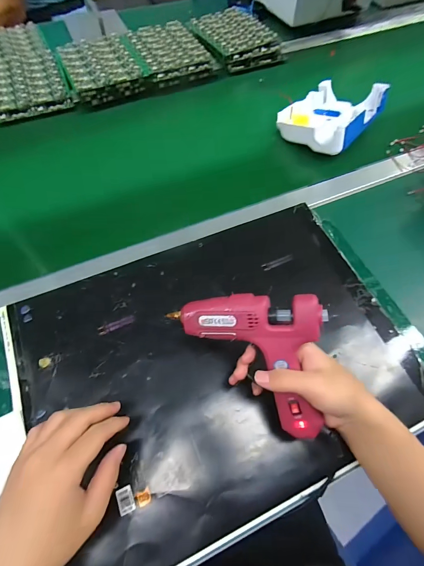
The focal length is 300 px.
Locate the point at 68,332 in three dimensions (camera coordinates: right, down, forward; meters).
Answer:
(-0.194, 0.067, 0.403)

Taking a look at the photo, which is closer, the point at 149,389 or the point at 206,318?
the point at 206,318

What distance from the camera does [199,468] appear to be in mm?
338

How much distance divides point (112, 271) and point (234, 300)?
0.212 meters

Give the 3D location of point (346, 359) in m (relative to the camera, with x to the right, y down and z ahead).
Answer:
(0.178, 0.102, 0.398)

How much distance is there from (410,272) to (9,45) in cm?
99.4

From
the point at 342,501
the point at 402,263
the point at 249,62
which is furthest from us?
the point at 342,501

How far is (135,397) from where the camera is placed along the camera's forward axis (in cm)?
37.2

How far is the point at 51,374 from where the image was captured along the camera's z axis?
37.9 centimetres

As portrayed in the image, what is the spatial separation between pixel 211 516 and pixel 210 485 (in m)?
0.027

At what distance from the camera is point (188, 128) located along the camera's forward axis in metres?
0.539

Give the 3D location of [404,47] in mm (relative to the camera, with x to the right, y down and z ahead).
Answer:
(875, -1073, 1365)

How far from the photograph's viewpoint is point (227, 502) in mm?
327

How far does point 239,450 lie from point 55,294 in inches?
12.55

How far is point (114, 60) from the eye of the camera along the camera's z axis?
634mm

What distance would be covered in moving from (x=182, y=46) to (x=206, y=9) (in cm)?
28.3

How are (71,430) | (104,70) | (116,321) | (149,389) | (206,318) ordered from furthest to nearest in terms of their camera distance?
(104,70), (116,321), (149,389), (206,318), (71,430)

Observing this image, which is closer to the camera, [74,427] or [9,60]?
[74,427]

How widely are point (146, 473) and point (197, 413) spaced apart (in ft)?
0.271

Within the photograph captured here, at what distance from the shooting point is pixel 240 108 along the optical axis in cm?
57.1

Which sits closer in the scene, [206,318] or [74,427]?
[74,427]

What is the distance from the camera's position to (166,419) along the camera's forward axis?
360 mm

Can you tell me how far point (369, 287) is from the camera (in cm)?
44.7
